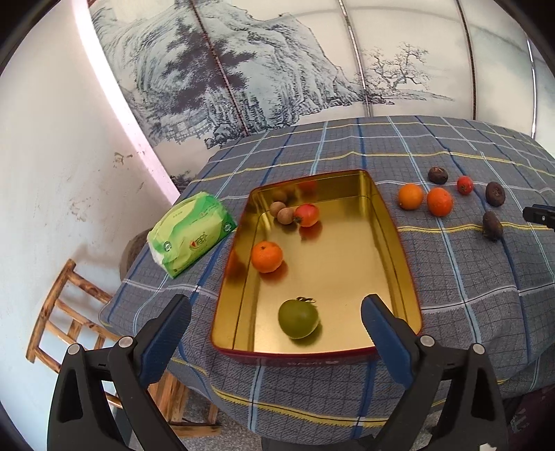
Reading the image from its top edge downward, does the red tomato at (307, 215) come before the green tomato at (298, 318)?
Yes.

If the image centre were the origin and the x-axis pointed right, would the green tissue pack's x value be negative or positive?
Negative.

If a printer prints this photo starting from its top edge, which of the red tomato at (307, 215) or the painted screen gets printed first?
The painted screen.

From the camera's view, which of left or right makes the statement 'the green tissue pack lies to the ___ of the painted screen' true?
Left.

